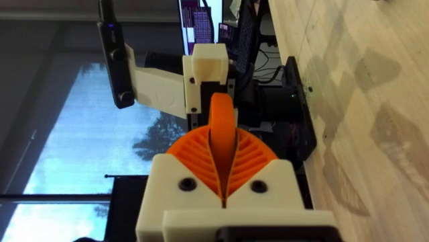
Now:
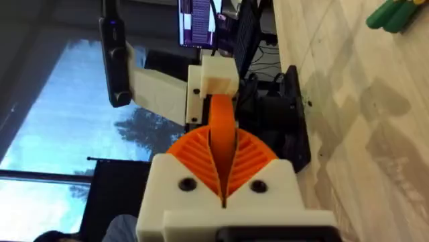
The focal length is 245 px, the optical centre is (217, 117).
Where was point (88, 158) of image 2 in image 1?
[105, 176]
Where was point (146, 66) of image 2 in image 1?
[146, 65]
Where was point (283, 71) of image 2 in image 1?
[283, 63]
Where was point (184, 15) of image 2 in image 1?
[187, 28]
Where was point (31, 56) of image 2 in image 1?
[48, 83]
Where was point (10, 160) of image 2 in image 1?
[34, 184]
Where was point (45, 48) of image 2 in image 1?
[59, 74]
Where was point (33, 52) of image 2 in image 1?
[49, 80]
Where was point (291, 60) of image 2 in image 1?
[289, 51]
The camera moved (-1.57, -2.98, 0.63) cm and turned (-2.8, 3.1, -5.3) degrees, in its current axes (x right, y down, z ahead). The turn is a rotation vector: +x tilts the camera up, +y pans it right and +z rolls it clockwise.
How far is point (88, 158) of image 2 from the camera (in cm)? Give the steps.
Match in image 1: (105, 176)
Lens distortion: small
Corrected for the turn = (105, 176) rotated by (2.8, -3.1, 5.3) degrees = (85, 154)
Parallax in y = 154 − 158 = -4 px, too small to triangulate
Depth by eye ≈ 195.8 cm
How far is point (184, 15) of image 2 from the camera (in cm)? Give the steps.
Match in image 1: (187, 28)
Lens distortion: small
Corrected for the turn = (187, 28) rotated by (2.8, -3.1, 5.3) degrees = (182, 10)
Parallax in y = 10 − 15 = -5 px, too small to triangulate
Depth by eye ≈ 182.9 cm
